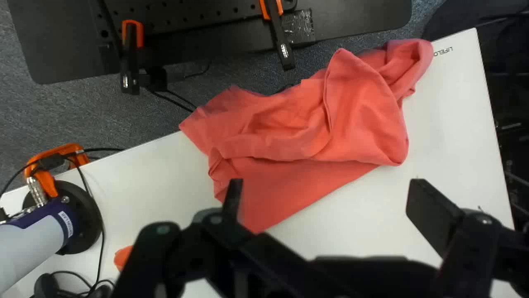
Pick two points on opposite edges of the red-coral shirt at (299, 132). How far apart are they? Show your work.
Physical size ≈ 38.7 cm
Edges: (210, 176), (424, 72)
Apparent size = √((424 − 210)² + (176 − 72)²) = 238 px
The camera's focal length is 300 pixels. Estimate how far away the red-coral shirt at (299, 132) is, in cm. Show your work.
Depth = focal length × physical size / apparent size = 300 × 38.7 / 238 = 48.8 cm
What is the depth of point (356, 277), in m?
0.09
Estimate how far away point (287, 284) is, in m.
0.08
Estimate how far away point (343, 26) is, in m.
0.44
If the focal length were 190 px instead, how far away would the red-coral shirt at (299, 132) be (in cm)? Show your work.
Depth = focal length × physical size / apparent size = 190 × 38.7 / 238 = 30.9 cm
